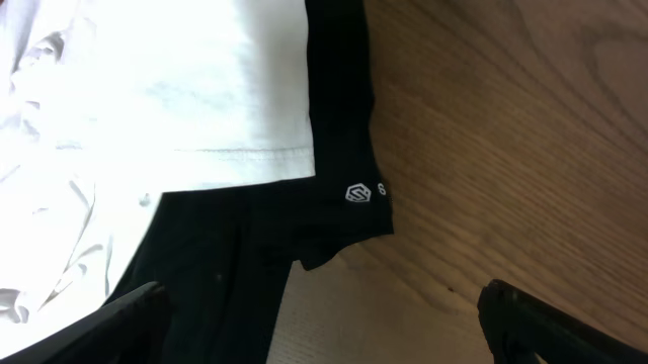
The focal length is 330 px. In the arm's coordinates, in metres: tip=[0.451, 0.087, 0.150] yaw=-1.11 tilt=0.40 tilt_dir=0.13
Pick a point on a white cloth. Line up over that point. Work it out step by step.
White cloth: at (154, 87)
Spot straight below the gripper: (299, 216)
Error right in the picture ≈ -0.091 m
Error up in the picture ≈ 0.083 m
Picture right, in the arm's axes = (cos(yaw), sin(yaw)) = (cos(-1.11), sin(-1.11)) = (0.445, -0.896)
Picture up, in the arm's axes = (-sin(yaw), cos(yaw)) = (0.896, 0.445)
Move = error right × picture right + error up × picture up = -0.091 × (0.445, -0.896) + 0.083 × (0.896, 0.445) = (0.034, 0.118) m
New position = tip + move = (0.451, 0.087) + (0.034, 0.118) = (0.485, 0.205) m
Distance to move = √(0.034² + 0.118²) = 0.123 m
Already lined up (within 0.02 m)? 0.123 ≥ 0.02, so no
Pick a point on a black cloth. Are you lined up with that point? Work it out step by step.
Black cloth: at (228, 236)
Spot straight below the gripper: (299, 216)
Error right in the picture ≈ -0.049 m
Error up in the picture ≈ -0.015 m
Picture right, in the arm's axes = (cos(yaw), sin(yaw)) = (cos(-1.11), sin(-1.11)) = (0.445, -0.896)
Picture up, in the arm's axes = (-sin(yaw), cos(yaw)) = (0.896, 0.445)
Move = error right × picture right + error up × picture up = -0.049 × (0.445, -0.896) + (-0.015) × (0.896, 0.445) = (-0.035, 0.037) m
New position = tip + move = (0.451, 0.087) + (-0.035, 0.037) = (0.416, 0.124) m
Distance to move = √((-0.035)² + 0.037²) = 0.051 m
Lined up (within 0.02 m)? 0.051 ≥ 0.02, so no
